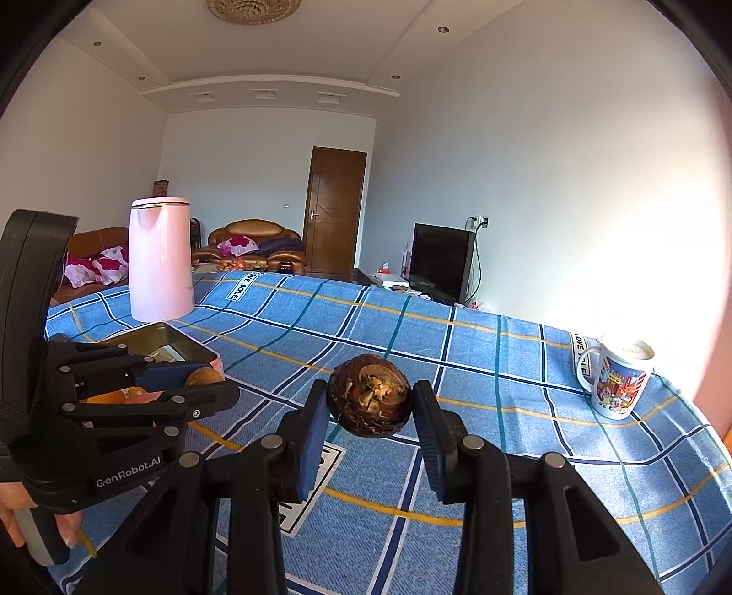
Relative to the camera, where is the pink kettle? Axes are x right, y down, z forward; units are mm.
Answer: (-355, -57, 382)
